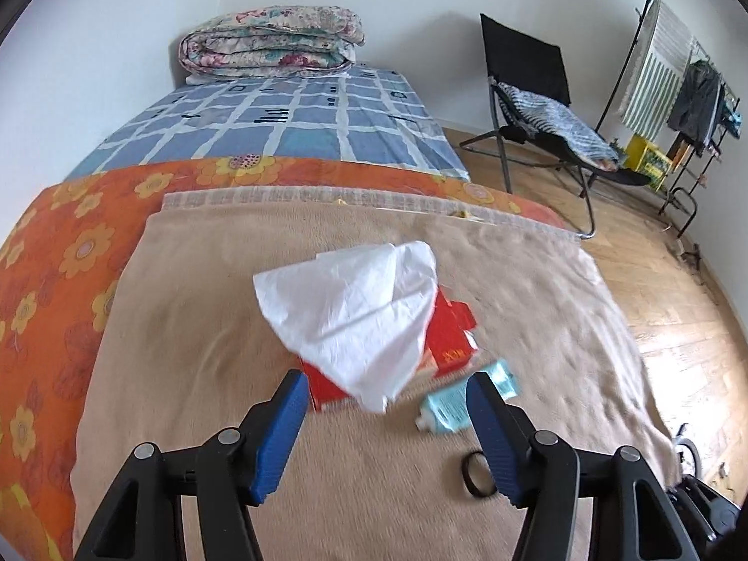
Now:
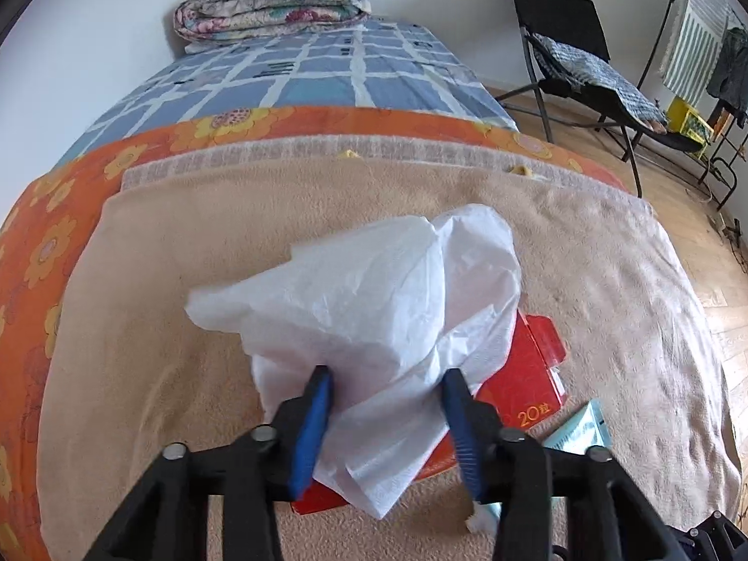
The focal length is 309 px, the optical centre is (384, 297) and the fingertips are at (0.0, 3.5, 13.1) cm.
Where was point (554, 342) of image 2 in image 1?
[466, 317]
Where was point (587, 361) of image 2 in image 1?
[497, 336]
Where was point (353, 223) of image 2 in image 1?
[343, 247]
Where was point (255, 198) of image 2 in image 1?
[277, 226]
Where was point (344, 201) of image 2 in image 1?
[336, 232]
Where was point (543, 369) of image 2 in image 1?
[458, 330]
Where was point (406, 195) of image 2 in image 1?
[377, 231]
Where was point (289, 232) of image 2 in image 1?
[302, 250]
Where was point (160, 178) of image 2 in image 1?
[198, 205]
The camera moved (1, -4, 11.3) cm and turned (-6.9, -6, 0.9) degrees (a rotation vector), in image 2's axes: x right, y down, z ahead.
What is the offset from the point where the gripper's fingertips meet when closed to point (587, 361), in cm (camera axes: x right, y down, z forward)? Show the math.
Same point in image 1: (497, 336)
Lens distortion: too large to triangulate
Depth by eye ≈ 16.9 cm
Right of the camera ≈ 13.4 cm
Down from the camera ≈ 4.2 cm
Offset = (right, down, depth) - fingertips = (13.4, 4.2, 16.9) - (0.0, 3.5, 13.1) = (13.4, 0.7, 3.8) cm
Would closing now pinch that exact spot? no
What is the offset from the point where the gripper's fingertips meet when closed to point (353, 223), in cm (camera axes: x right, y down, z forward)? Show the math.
Same point in image 1: (343, 247)
Lens distortion: small
With the camera's turn undone = (343, 247) rotated by (6.9, 6, -0.9) degrees = (374, 209)
Disparity in x = 374 - 353 = 21 px
Pixels from centre = 374 - 384 = -10 px
Depth = (focal length × move right - pixels from centre × move ahead) / disparity = (309 × 1 - (-10) × 11.3) / 21 = (309 - (-113)) / 21 = 422 / 21 = 20.1 cm
Right of the camera = (x - centre x) × depth / focal length = (353 - 384) × 20.1 / 309 = -2.0 cm
Down from the camera = (y - centre y) × depth / focal length = (223 - 297) × 20.1 / 309 = -4.8 cm
Offset = (right, down, depth) - fingertips = (-2.0, -4.8, 20.1) - (0.0, 3.5, 13.1) = (-2.0, -8.3, 7.0) cm
Would closing now pinch that exact spot? no
